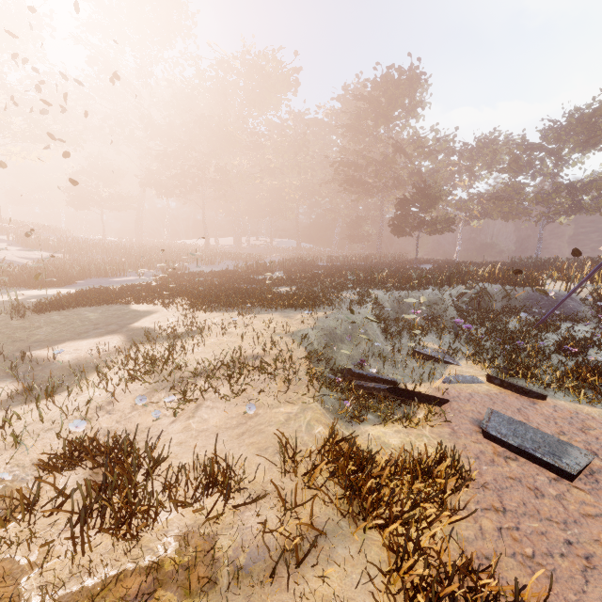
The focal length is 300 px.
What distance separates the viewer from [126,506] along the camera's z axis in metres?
3.26

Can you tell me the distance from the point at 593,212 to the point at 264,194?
63489 mm

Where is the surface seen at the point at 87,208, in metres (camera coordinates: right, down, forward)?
(-34.44, -14.98, 48.66)

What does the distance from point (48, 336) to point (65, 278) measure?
15.0m

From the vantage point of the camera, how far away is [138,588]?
2.65 m

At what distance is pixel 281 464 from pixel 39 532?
2.88 m

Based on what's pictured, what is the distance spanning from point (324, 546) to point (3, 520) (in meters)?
3.80

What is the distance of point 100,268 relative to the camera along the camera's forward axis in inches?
1005

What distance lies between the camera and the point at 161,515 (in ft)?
11.7

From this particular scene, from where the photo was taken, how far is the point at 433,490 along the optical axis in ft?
13.6

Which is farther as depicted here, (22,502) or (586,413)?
(586,413)

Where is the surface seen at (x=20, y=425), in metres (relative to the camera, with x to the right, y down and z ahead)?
(-4.73, 2.10, 5.07)

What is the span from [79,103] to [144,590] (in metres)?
59.6

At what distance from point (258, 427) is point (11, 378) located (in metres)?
6.35

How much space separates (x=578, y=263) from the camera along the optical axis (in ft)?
86.5

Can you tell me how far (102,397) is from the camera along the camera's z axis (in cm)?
590

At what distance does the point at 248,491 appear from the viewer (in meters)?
3.90

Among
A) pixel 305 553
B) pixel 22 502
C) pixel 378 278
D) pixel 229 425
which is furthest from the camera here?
pixel 378 278

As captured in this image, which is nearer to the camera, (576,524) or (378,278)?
(576,524)

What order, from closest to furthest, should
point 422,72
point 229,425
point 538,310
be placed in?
point 229,425
point 538,310
point 422,72

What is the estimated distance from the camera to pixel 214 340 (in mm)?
8586

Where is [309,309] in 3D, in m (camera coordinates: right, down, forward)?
(0.31, 0.31, 10.54)
